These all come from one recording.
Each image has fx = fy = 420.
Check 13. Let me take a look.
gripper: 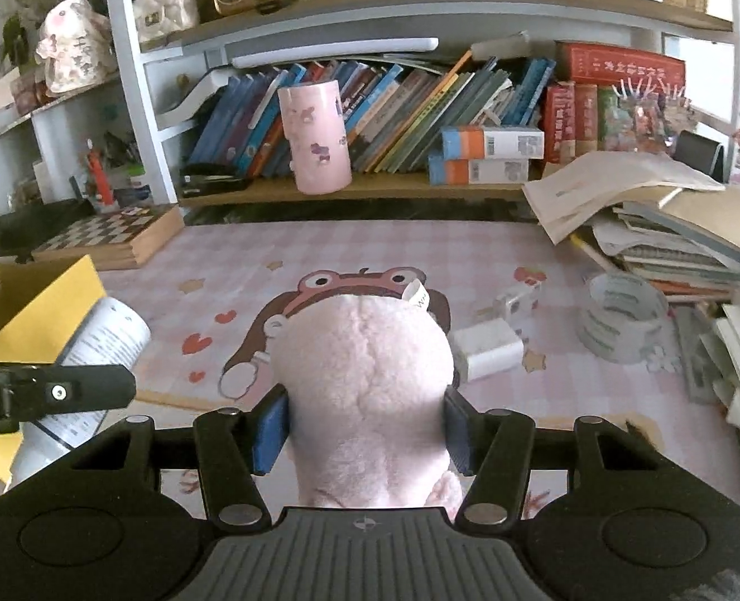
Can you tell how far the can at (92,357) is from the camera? 14.7 cm
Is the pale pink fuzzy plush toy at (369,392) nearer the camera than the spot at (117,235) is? yes
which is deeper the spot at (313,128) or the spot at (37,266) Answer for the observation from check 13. the spot at (313,128)
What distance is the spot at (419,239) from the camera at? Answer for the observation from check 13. 53.2 cm
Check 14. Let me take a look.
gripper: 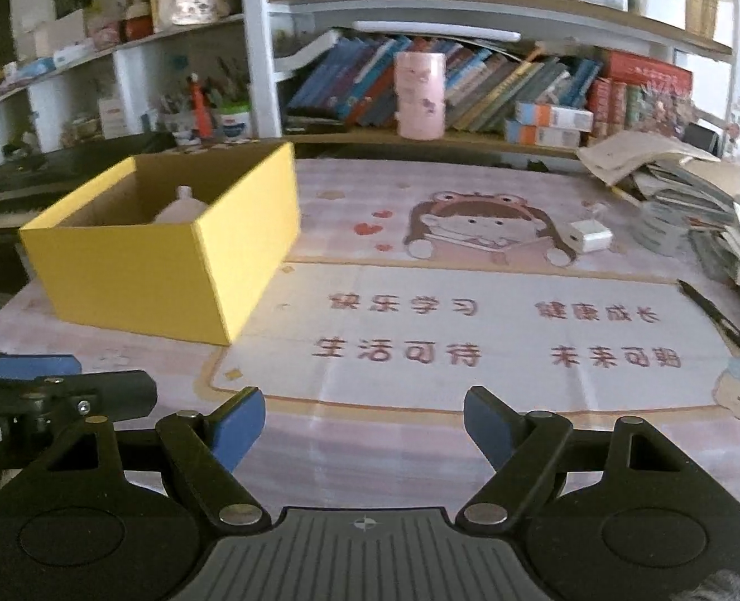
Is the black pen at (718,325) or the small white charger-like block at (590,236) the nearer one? the black pen
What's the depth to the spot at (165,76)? 91.9 cm
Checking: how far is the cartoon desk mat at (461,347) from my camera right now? 33.8 cm
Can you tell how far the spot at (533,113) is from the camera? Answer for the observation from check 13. 54.3 cm
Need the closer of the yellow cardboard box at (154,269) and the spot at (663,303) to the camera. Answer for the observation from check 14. the yellow cardboard box at (154,269)
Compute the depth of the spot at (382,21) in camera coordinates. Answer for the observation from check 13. 58.4 cm
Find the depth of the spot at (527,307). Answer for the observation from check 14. 37.8 cm
